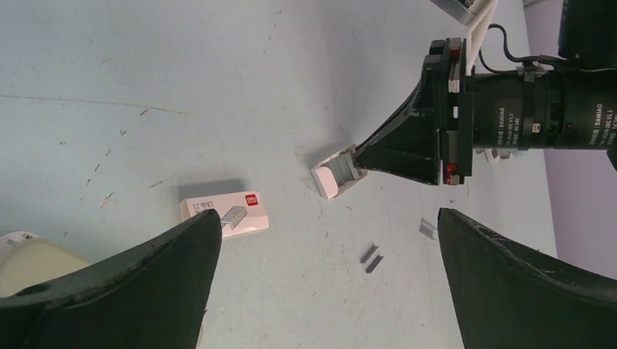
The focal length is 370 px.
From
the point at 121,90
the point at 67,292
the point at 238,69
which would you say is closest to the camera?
the point at 67,292

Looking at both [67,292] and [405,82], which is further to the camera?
[405,82]

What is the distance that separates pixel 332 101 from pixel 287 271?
0.544 feet

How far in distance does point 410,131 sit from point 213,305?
19.6 cm

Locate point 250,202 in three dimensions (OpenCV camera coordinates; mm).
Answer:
(-41, 20, 269)

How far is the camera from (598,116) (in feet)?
0.738

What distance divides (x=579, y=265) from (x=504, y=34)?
469mm

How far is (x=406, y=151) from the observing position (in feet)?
1.009

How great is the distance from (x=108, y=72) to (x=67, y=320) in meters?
0.213

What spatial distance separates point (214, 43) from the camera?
0.952 ft

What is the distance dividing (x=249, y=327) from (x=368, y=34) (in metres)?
0.319

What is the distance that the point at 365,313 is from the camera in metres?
0.350

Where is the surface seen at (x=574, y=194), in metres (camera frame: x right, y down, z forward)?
(0.529, 0.040, 0.705)

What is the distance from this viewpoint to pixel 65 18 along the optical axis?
0.231 meters

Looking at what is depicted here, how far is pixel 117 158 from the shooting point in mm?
238

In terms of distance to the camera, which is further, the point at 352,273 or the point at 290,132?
the point at 352,273

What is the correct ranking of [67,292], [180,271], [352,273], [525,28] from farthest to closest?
[525,28], [352,273], [180,271], [67,292]

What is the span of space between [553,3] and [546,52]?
0.101 metres

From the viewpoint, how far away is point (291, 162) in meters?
0.321

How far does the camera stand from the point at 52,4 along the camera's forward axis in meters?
0.227

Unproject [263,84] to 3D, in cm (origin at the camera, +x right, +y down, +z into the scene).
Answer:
(-3.7, -7.4, 31.3)

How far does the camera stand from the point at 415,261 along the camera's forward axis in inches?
16.11

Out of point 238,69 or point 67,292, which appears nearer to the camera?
point 67,292
